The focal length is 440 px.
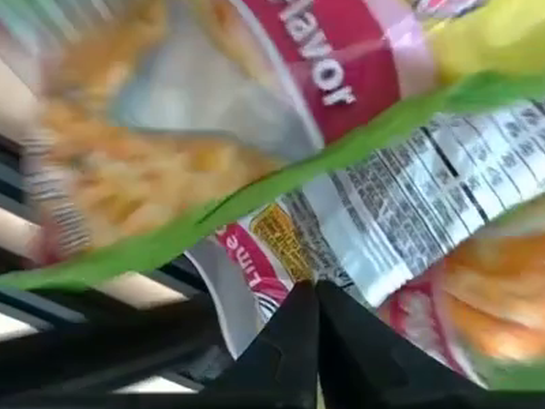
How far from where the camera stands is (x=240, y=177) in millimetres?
129

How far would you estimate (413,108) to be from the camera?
0.114m

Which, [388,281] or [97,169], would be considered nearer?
[388,281]

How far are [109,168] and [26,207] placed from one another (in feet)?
0.233

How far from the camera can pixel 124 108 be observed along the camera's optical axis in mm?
141

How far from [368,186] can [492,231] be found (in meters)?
0.036

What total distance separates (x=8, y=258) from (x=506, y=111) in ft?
0.689

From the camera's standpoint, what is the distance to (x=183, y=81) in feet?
0.442

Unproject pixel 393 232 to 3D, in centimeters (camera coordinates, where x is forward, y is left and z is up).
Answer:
(11.3, -3.1, -0.7)

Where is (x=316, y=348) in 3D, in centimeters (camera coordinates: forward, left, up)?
(7.0, -0.7, -2.3)

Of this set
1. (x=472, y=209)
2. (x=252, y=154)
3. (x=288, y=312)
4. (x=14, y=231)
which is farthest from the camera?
(x=14, y=231)

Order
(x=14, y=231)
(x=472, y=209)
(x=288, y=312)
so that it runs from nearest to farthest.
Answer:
(x=288, y=312) < (x=472, y=209) < (x=14, y=231)

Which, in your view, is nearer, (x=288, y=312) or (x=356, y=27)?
(x=288, y=312)

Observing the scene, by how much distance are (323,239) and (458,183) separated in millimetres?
37

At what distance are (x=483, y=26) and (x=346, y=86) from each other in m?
0.041

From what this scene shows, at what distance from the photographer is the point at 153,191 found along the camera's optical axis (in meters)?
0.137

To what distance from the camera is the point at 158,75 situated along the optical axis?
0.137 meters

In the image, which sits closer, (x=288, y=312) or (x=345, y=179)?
(x=288, y=312)

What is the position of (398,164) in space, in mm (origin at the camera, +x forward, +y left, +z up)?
(114, -33, 10)

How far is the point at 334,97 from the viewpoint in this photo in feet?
0.398

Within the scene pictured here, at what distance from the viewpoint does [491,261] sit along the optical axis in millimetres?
115

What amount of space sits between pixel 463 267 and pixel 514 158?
3.1 cm

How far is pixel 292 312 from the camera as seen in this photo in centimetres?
8.4
